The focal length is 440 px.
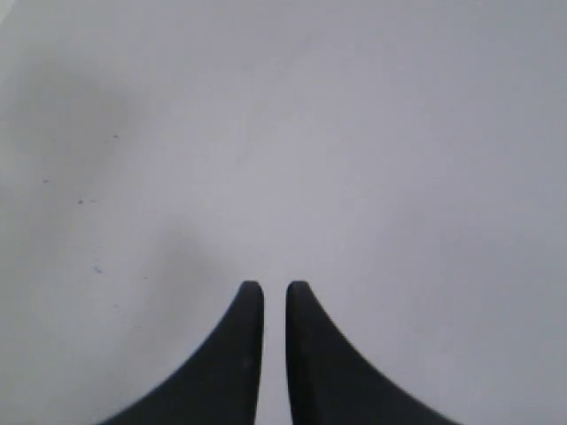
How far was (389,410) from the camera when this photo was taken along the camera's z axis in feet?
0.21

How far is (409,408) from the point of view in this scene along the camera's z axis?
6.6 cm

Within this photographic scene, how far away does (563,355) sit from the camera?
397mm
